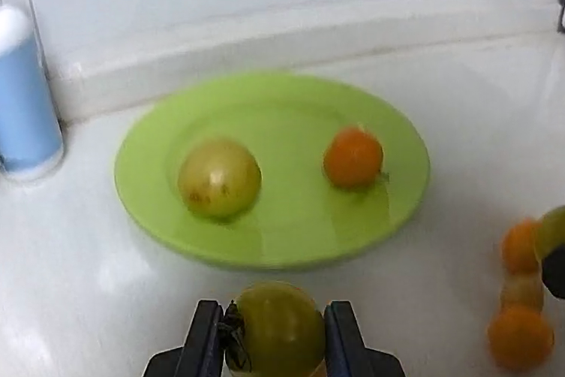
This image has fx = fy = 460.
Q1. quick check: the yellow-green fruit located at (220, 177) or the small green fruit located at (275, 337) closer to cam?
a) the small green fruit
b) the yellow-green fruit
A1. a) the small green fruit

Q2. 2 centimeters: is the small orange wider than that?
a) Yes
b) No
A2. a) Yes

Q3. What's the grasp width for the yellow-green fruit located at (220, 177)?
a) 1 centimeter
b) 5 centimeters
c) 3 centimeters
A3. b) 5 centimeters

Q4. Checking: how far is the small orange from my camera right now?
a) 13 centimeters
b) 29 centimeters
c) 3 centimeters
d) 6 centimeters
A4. b) 29 centimeters

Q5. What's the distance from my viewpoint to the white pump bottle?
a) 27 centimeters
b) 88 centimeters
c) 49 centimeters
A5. a) 27 centimeters

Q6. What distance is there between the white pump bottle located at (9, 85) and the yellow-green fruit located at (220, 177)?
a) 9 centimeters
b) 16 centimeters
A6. b) 16 centimeters

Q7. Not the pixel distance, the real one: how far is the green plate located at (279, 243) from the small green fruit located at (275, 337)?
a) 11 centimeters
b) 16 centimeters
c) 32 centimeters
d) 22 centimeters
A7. b) 16 centimeters

